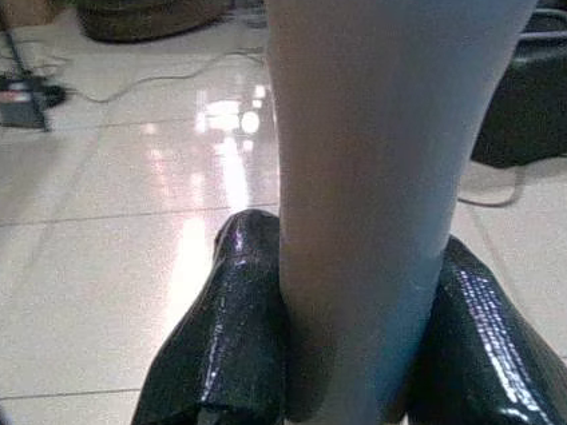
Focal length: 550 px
[request] What depth would a depth sensor at the camera report for point (x=427, y=312)? I need it in cm. Format: JSON
[reply] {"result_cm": 6.7}
[request] If I'm looking through this camera, how far away is point (x=302, y=374)? I need it in cm. Format: JSON
[reply] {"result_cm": 7.3}
[request] Looking at this photo, what's the depth of point (x=478, y=346)? I need it in cm. Format: JSON
[reply] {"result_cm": 6.2}
[request] Which one's further back, point (x=44, y=388) or point (x=416, y=255)? Format: JSON
[reply] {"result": "point (x=44, y=388)"}
[request] Depth to point (x=395, y=329), please. I need it in cm. Format: JSON
[reply] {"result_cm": 6.5}
